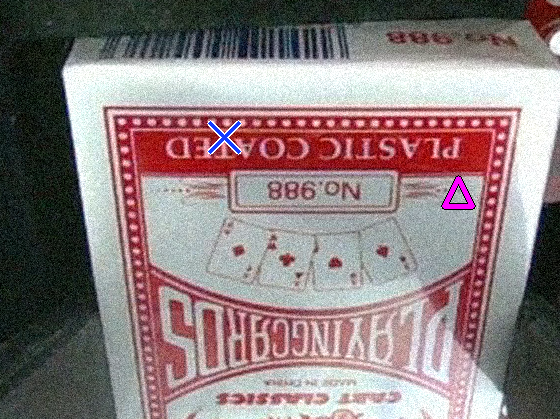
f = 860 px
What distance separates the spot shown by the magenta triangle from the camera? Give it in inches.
4.6in
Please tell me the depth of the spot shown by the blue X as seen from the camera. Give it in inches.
4.5in
